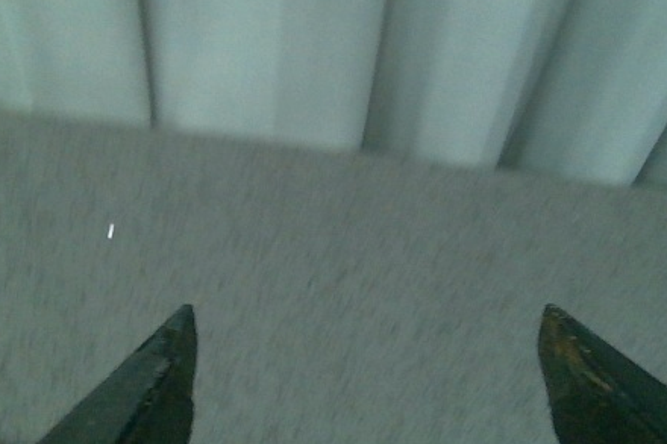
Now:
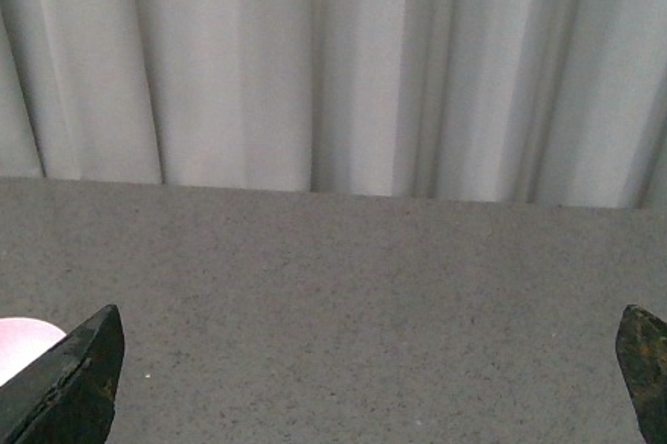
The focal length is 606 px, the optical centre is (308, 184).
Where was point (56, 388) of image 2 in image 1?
on the gripper
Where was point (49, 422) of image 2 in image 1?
on the gripper
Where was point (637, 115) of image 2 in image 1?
out of view
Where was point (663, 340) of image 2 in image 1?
on the gripper
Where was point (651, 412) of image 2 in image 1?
on the gripper
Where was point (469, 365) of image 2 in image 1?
out of view
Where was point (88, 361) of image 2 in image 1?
on the gripper
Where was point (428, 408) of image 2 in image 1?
out of view
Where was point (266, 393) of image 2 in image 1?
out of view
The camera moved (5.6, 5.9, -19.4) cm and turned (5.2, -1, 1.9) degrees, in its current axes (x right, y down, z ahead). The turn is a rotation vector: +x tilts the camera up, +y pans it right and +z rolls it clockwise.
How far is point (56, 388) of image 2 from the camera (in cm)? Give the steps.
Match in image 1: it moves with the camera, so can't triangulate
Estimated depth ≈ 7.7 cm
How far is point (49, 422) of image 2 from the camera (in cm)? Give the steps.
Match in image 1: it moves with the camera, so can't triangulate
Estimated depth ≈ 7.5 cm
